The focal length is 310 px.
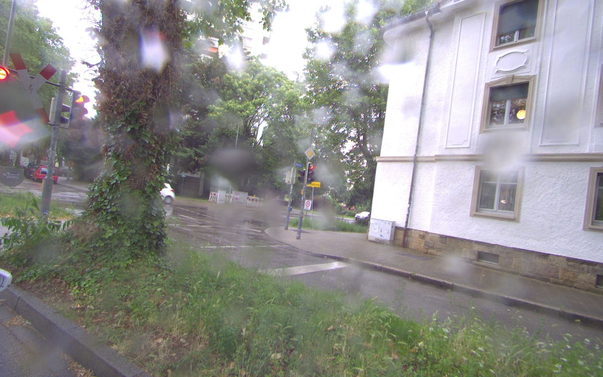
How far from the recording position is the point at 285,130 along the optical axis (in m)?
35.5

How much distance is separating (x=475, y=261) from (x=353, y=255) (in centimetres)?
462

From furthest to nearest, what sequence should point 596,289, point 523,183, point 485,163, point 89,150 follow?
point 89,150 → point 485,163 → point 523,183 → point 596,289

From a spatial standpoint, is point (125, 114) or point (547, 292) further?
point (547, 292)

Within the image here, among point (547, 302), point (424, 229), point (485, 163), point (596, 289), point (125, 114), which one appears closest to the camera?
point (125, 114)

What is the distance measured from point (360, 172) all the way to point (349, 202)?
44.7 meters

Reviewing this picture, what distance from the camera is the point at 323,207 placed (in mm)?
44420

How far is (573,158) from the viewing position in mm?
9441

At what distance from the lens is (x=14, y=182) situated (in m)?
9.73

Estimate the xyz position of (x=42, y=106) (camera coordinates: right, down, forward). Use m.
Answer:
(-5.56, -1.87, 6.62)

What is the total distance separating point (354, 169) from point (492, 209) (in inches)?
466

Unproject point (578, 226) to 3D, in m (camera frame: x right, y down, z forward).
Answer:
(8.25, 0.86, 9.29)

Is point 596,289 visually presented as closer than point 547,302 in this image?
No

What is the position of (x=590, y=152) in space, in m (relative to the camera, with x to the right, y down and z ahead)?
(8.54, -1.27, 9.19)

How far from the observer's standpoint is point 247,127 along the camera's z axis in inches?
1555

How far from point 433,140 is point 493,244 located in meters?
4.64

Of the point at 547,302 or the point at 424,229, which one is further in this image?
the point at 424,229

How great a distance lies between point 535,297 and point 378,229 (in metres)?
7.08

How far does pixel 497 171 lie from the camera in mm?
11058

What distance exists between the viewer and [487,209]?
454 inches

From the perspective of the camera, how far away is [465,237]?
1151cm

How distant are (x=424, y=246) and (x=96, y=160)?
39.8 metres

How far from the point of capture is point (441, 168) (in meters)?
12.4
